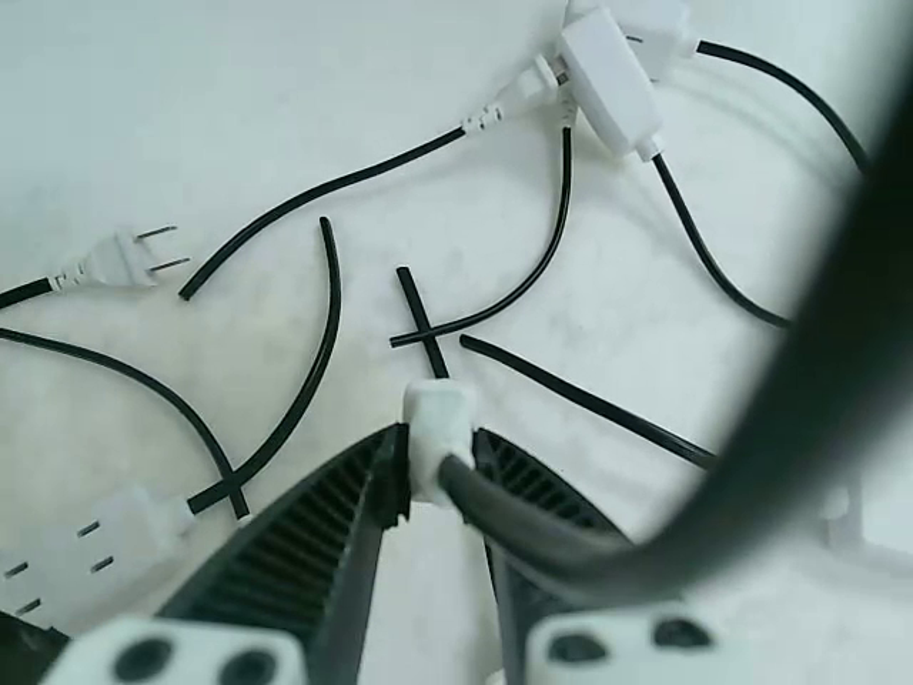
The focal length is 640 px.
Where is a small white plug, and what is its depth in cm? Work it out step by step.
Position in the image: (121, 260)
Opposite edges: (114, 234), (121, 286)
Size in the image = sqrt((121 - 114)^2 + (286 - 234)^2) = 52 px
True size: about 1.9 cm
Depth = focal length * true size / size in the image = 640 * 1.9 / 52 = 23.4 cm
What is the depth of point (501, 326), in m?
0.234
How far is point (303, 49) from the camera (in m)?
0.284
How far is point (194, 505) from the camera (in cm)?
21.0
